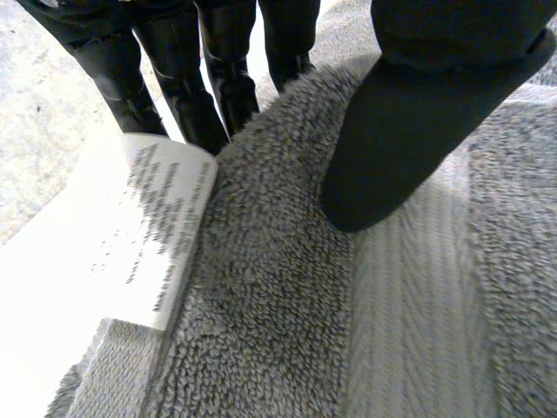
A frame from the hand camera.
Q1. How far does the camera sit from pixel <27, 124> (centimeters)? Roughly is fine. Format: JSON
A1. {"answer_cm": 48}

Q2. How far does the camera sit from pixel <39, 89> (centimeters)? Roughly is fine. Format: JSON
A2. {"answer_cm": 48}

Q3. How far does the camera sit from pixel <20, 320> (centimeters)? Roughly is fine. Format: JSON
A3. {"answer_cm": 34}

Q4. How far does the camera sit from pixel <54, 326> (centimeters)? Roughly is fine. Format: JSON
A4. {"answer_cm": 30}

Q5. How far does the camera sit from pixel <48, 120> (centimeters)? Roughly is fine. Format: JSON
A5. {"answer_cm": 49}

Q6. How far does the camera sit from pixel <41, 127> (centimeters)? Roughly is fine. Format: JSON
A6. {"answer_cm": 49}

